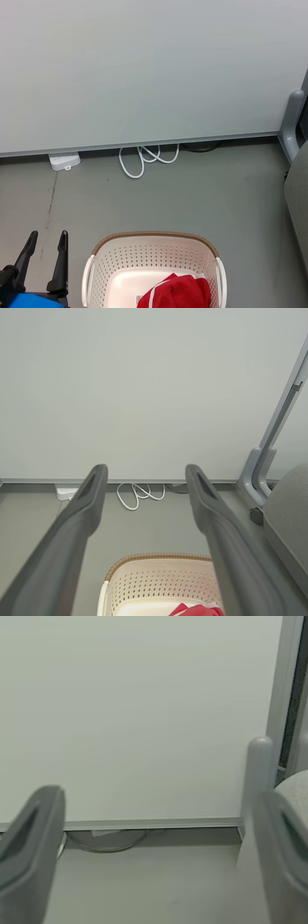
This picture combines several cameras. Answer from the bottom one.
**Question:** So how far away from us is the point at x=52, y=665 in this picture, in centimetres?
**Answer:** Roughly 67.7 centimetres

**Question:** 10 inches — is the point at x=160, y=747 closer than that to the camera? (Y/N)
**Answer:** N

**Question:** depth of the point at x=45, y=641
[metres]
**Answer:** Roughly 0.659 metres

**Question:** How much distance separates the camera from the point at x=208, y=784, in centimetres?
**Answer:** Roughly 79.6 centimetres

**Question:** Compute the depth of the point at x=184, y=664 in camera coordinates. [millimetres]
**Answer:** Roughly 681 millimetres

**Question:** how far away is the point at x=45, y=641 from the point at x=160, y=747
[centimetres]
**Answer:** Roughly 23.2 centimetres

